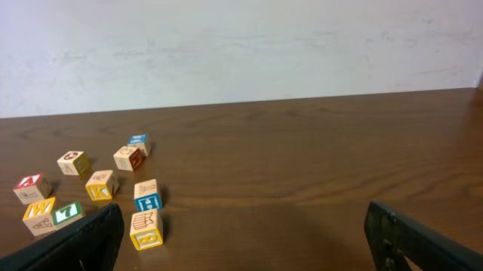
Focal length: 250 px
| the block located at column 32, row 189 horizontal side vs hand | left |
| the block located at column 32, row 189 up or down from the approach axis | down |
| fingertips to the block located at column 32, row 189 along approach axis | 20.4 cm |
